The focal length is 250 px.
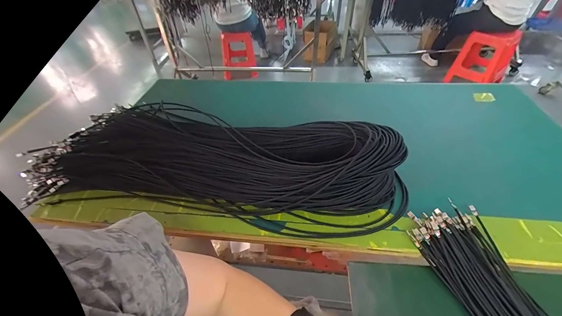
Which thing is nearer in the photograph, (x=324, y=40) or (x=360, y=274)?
(x=360, y=274)

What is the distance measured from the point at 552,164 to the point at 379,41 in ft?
7.114

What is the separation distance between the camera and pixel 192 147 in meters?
0.574

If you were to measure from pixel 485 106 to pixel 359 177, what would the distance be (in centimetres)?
59.6

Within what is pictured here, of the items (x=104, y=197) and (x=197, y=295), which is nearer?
(x=197, y=295)

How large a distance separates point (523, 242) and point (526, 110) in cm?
48.5

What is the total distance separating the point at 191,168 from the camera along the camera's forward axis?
53.5 centimetres

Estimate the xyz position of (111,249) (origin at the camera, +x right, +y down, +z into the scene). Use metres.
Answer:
(-0.150, 0.081, 0.223)

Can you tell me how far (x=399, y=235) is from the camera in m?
0.452

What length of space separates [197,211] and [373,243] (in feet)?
1.132

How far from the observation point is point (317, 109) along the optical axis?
1.091 meters

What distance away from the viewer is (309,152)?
55.0 cm

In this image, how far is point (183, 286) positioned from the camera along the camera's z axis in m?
0.283

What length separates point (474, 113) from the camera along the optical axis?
30.30 inches

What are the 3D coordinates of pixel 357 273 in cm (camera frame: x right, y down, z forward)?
(12.9, 19.5, 42.2)

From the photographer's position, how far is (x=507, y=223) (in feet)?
1.509

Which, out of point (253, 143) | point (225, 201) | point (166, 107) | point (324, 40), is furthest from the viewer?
point (324, 40)

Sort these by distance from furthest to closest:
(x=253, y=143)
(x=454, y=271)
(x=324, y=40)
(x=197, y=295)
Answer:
(x=324, y=40), (x=253, y=143), (x=454, y=271), (x=197, y=295)

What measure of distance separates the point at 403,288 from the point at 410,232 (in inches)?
3.94

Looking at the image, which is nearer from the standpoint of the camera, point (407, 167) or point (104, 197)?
point (104, 197)

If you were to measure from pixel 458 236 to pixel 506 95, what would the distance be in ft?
1.829

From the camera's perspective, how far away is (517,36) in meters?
2.008

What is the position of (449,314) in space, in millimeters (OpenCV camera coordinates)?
(253, 234, 376)
